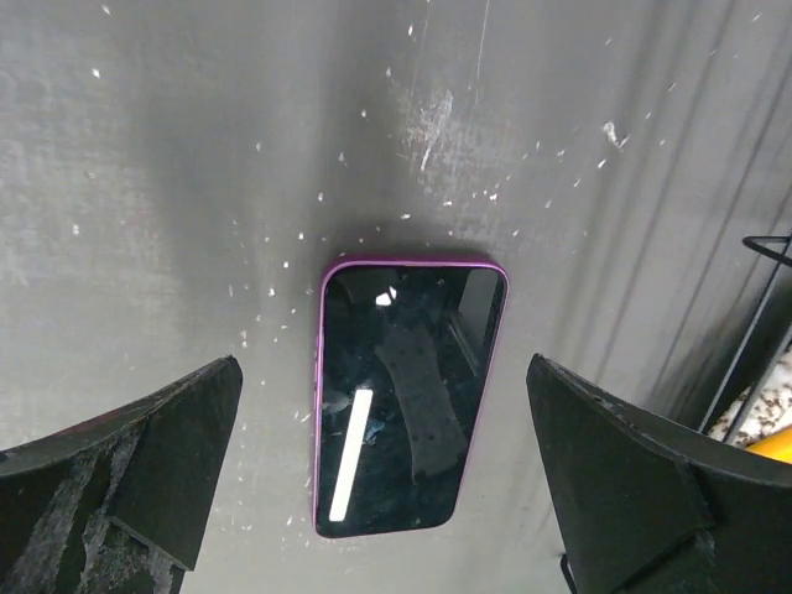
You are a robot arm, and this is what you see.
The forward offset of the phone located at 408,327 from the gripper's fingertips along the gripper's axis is 3.0 cm.
